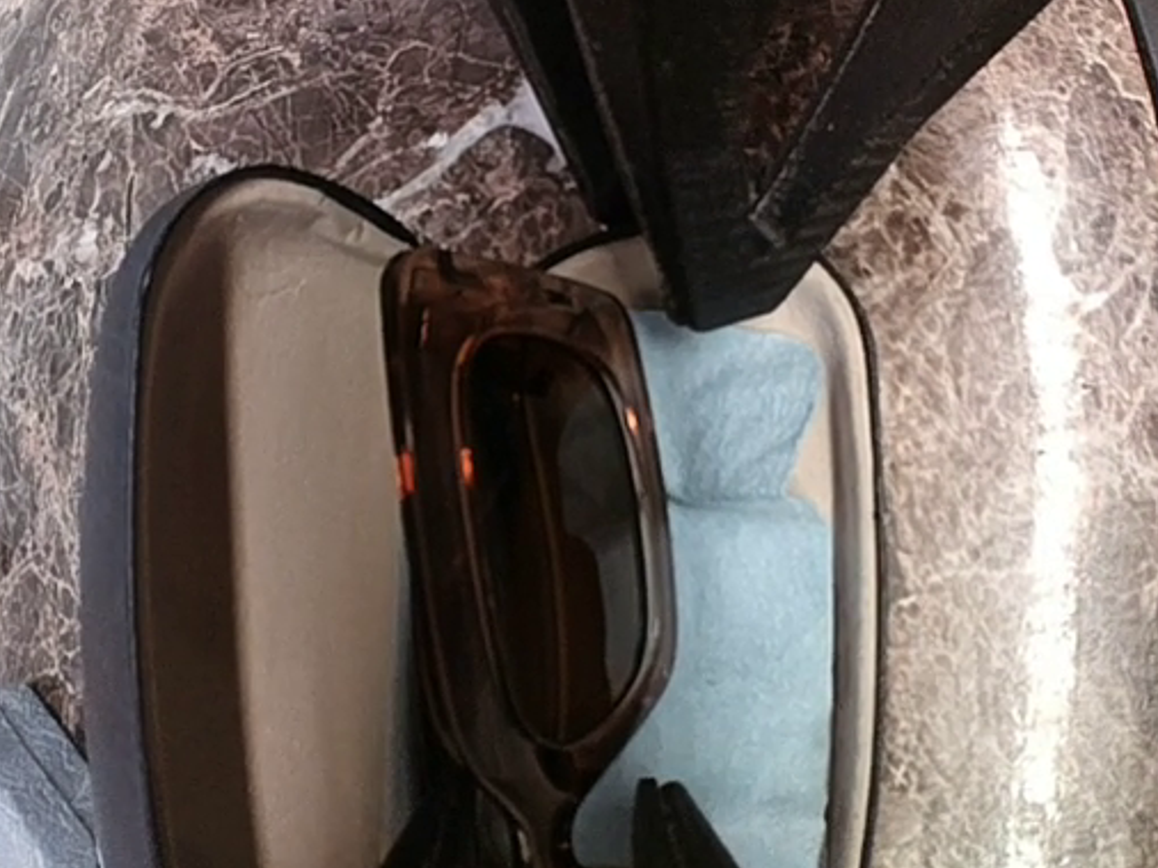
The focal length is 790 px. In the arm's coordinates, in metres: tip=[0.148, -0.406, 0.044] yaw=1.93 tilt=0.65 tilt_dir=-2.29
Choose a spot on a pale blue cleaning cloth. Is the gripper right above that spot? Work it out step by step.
Pale blue cleaning cloth: at (735, 729)
Where the gripper would land: (555, 818)
Offset right in the image ≈ 0.020 m
Offset up in the image ≈ 0.006 m
Image right, in the arm's axes = (cos(yaw), sin(yaw)) = (cos(1.93), sin(1.93)) = (-0.352, 0.936)
Image up, in the arm's axes = (-sin(yaw), cos(yaw)) = (-0.936, -0.352)
Move = offset right × image right + offset up × image up = 0.020 × (-0.352, 0.936) + 0.006 × (-0.936, -0.352) = (-0.013, 0.017) m
Goal = tip + move = (0.148, -0.406) + (-0.013, 0.017) = (0.135, -0.389) m
Length of the move = √((-0.013)² + 0.017²) = 0.021 m
Lined up (within 0.02 m)? 0.021 ≥ 0.02, so no
